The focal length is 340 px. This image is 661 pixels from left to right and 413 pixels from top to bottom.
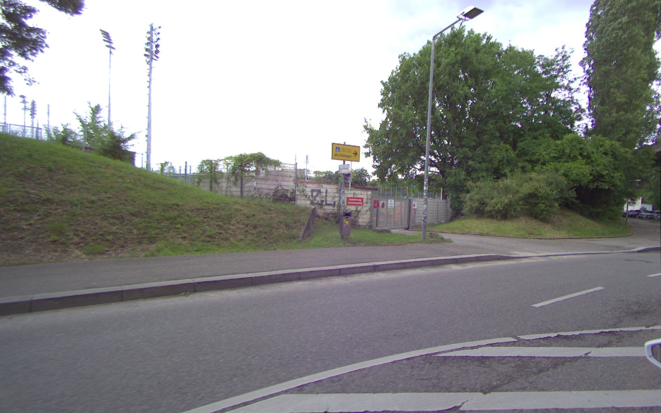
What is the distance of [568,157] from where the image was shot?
79.0 feet

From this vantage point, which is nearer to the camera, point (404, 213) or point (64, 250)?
point (64, 250)

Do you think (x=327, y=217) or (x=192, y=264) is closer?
(x=192, y=264)

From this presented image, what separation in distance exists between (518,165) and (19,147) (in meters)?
30.3

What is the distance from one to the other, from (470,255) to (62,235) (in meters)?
11.3

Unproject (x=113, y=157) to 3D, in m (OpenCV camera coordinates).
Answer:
(-9.05, -2.03, 13.97)

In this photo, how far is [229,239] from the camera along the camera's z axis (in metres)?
10.9

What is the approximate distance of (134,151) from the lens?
1578cm

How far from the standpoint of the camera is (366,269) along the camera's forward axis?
8.03 m

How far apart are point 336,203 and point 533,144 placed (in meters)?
20.0

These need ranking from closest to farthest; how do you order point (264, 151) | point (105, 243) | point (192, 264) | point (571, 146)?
point (192, 264)
point (105, 243)
point (264, 151)
point (571, 146)

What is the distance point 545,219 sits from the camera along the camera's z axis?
835 inches

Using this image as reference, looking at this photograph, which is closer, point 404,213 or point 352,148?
point 352,148

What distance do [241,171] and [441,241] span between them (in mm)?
8698

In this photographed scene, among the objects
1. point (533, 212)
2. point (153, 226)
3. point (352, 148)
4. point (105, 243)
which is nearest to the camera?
point (105, 243)

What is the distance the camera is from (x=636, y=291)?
6.80 metres

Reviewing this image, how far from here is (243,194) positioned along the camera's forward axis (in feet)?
48.6

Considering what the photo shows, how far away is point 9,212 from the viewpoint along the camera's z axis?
8.65 meters

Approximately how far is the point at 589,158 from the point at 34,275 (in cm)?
2858

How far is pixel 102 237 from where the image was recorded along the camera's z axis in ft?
29.7

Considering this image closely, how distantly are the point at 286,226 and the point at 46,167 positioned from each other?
781cm

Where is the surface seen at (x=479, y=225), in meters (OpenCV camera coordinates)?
(8.87, 0.95, 20.53)

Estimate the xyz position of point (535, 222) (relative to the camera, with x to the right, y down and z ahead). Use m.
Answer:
(12.32, 0.77, 20.59)
